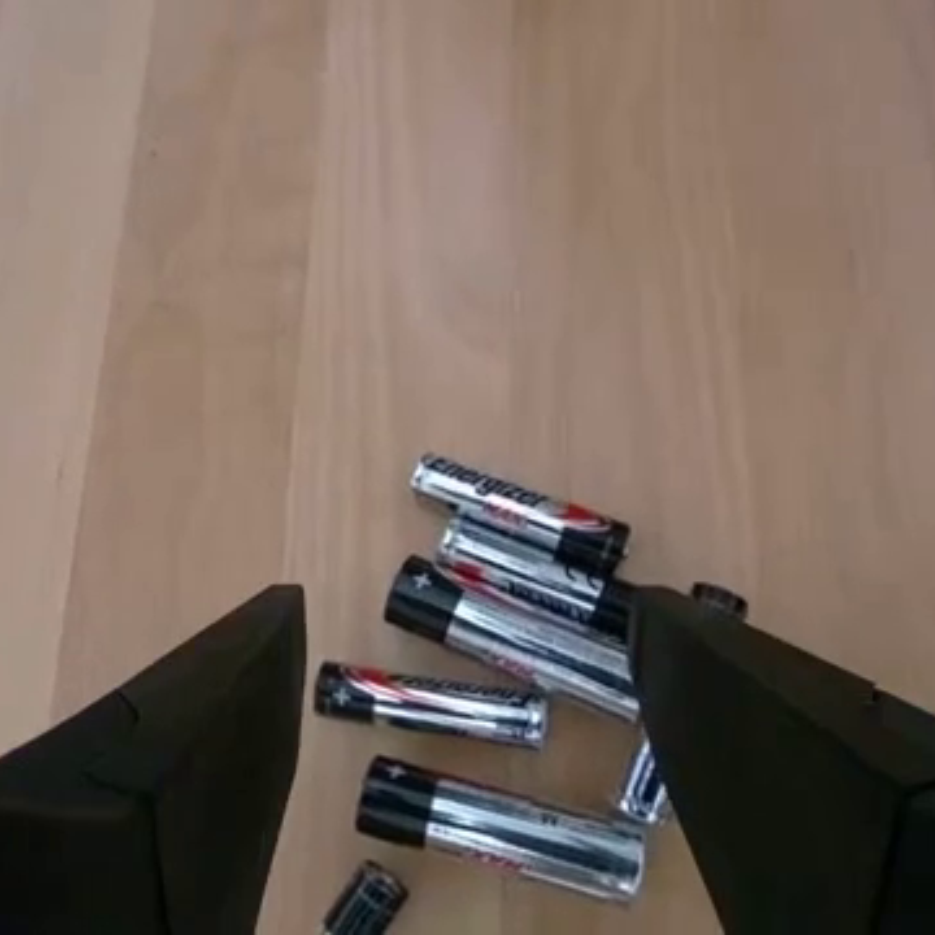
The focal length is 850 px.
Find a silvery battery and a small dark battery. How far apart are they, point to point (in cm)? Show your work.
Silvery battery: pixel (422, 809), depth ~ 14.6 cm
Small dark battery: pixel (370, 899), depth ~ 14.7 cm
Offset across the image ~ 1.9 cm
Depth offset = 14.7 - 14.6 = 0.1 cm
Distance = sqrt(offset across the image**2 + depth offset**2) = sqrt(1.9**2 + 0.1**2) = 1.9 cm
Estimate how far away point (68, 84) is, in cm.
22.2
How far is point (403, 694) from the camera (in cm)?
15.4
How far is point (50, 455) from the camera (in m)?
0.190
